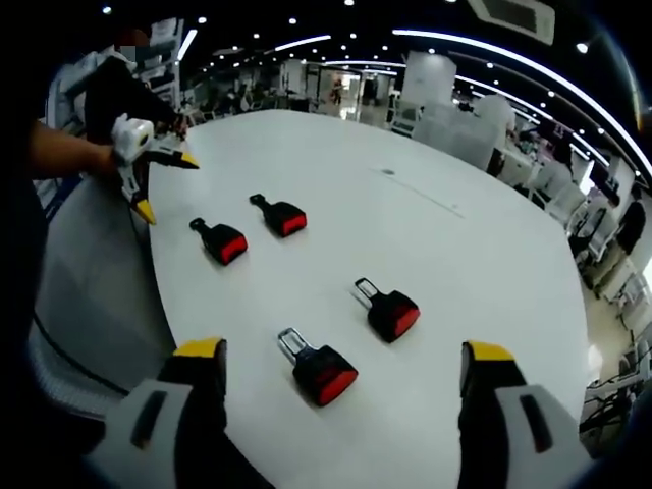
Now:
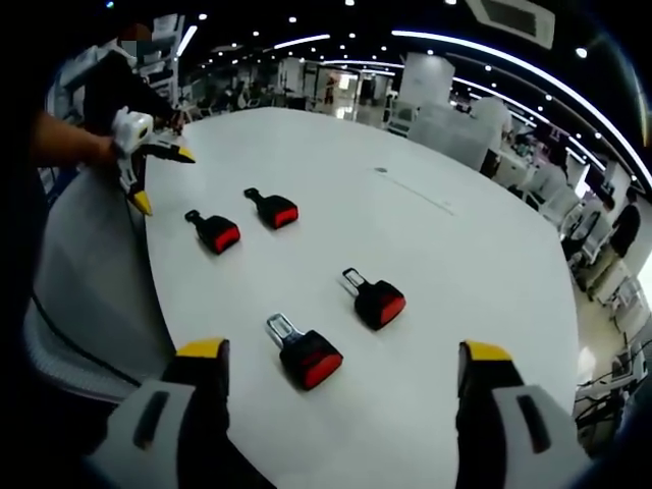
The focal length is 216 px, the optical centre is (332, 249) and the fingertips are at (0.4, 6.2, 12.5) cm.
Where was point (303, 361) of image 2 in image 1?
[317, 378]
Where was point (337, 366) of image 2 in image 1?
[352, 381]
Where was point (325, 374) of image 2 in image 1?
[340, 390]
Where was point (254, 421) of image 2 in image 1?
[261, 428]
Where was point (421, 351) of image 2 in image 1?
[434, 362]
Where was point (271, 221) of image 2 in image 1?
[279, 229]
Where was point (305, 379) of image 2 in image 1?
[319, 396]
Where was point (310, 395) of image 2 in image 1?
[324, 411]
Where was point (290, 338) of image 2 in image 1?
[303, 354]
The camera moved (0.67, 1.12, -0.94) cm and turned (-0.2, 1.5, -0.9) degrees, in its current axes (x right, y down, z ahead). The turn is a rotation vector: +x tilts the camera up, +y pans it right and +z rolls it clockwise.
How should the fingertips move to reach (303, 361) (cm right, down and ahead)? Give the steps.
In image 1: (317, 378)
Lens distortion: too large to triangulate
Depth ≈ 17.5 cm
Right of the camera ≈ -2.7 cm
Down from the camera ≈ 10.1 cm
Offset = (right, down, depth) − fingertips = (-2.7, 10.1, 17.5) − (0.4, 6.2, 12.5) = (-3.1, 3.9, 5.0) cm
Is that point where the fingertips would close? no
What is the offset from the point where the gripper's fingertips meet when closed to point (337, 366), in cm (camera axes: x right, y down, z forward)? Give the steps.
In image 1: (352, 381)
Lens distortion: too large to triangulate
Depth ≈ 18.8 cm
Right of the camera ≈ 0.5 cm
Down from the camera ≈ 11.3 cm
Offset = (right, down, depth) − fingertips = (0.5, 11.3, 18.8) − (0.4, 6.2, 12.5) = (0.1, 5.1, 6.3) cm
Is that point where the fingertips would close? no
